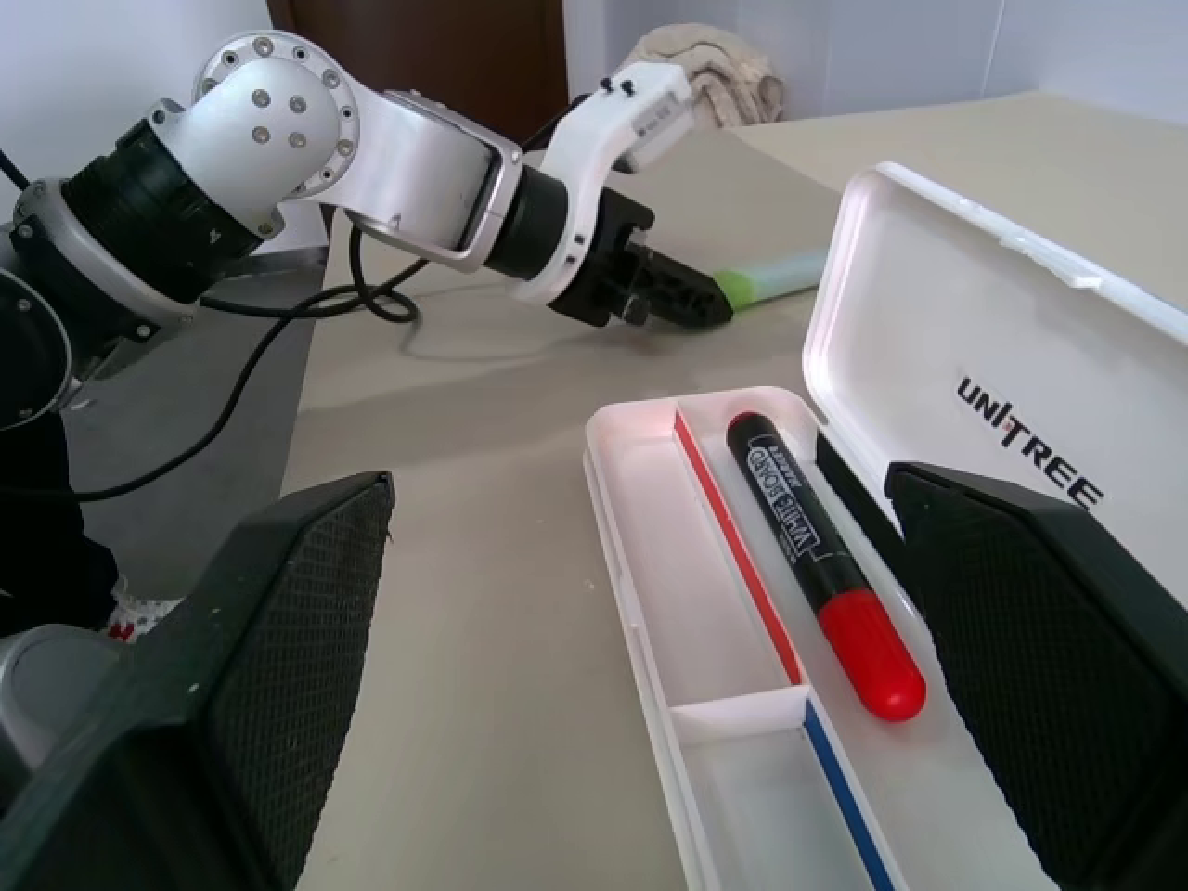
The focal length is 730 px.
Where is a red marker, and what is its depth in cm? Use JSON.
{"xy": [884, 676], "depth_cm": 19.4}
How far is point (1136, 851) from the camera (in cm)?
6.1
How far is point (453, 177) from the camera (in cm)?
28.6
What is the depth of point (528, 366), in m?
0.384
